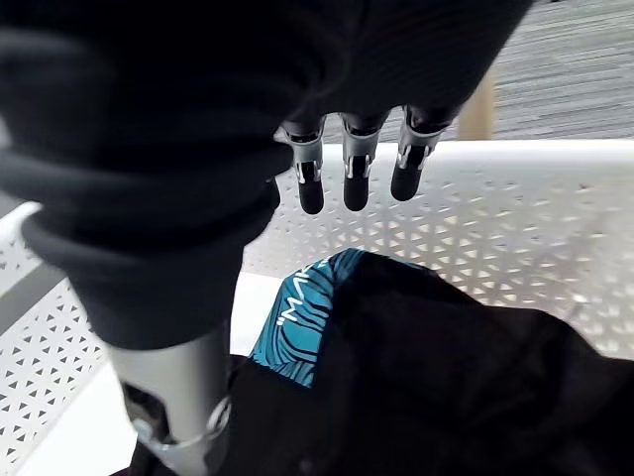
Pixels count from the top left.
The depth at pixel column 515, row 451 is 0.171 m.
Checking pixel column 493, row 287 against pixel column 179, row 128, the farther from the camera turns out to be pixel column 493, row 287.
The estimated depth of pixel column 356, row 161 from the camera is 0.159 m.
The distance between the lens and pixel column 324, row 89 is 0.064 m.
Pixel column 80, row 59 has a depth from the camera of 0.038 m.
Pixel column 311, row 449 appears at a camera distance of 0.188 m.
